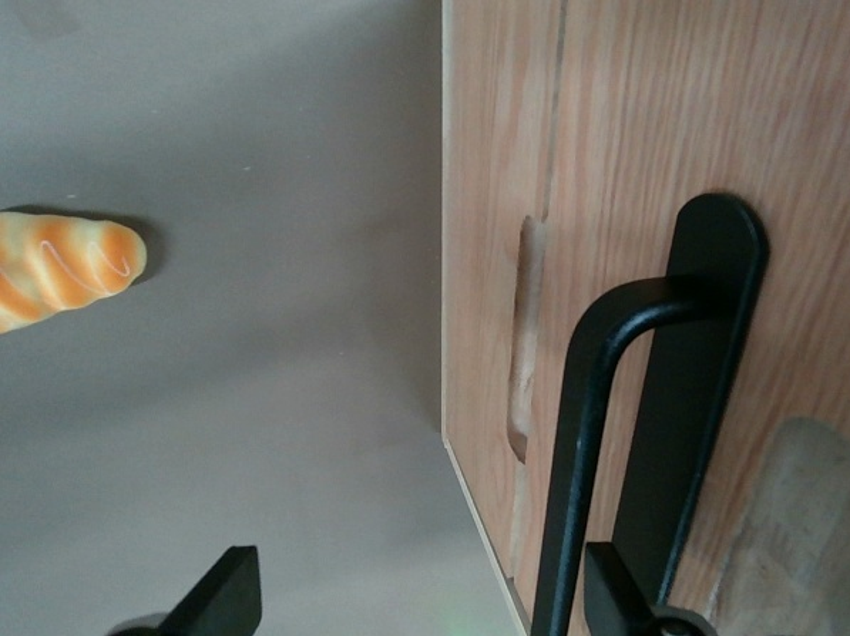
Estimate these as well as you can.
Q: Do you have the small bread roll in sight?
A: yes
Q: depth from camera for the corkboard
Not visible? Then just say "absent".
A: absent
